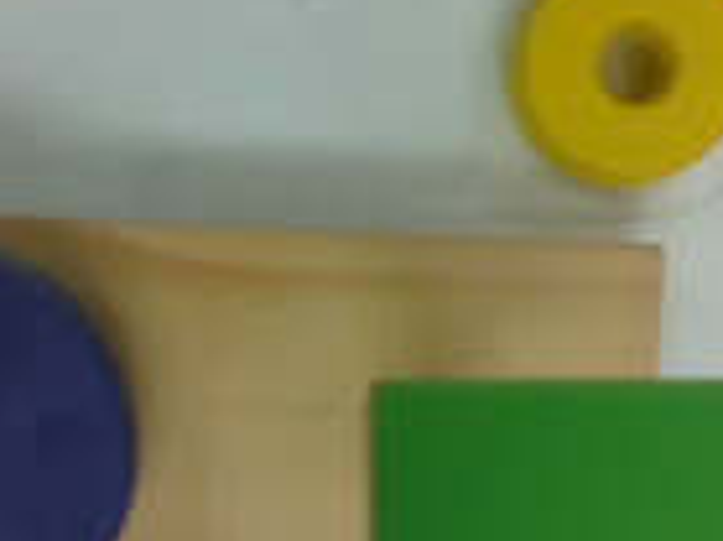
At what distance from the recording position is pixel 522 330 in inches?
12.10

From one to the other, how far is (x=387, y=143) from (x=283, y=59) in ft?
0.09

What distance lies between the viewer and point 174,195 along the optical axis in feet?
1.05

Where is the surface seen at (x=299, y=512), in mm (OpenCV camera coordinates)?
(-12, 46, 305)

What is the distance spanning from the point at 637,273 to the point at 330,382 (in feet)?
0.21

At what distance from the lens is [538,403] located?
0.11 metres

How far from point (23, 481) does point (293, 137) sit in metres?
0.09

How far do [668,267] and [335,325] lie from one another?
74 mm

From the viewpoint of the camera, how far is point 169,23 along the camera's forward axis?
0.32 m

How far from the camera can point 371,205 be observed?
1.064ft

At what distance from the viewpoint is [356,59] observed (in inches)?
12.72

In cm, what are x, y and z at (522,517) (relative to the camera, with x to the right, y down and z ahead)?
(1.1, 1.8, 11.3)

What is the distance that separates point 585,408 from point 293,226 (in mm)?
212

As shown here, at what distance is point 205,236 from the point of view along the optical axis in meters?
0.30

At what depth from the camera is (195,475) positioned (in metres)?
0.30

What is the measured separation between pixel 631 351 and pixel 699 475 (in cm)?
19.8

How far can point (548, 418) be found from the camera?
0.11m

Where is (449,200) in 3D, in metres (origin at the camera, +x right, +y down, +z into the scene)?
(0.018, -0.014, 0.326)
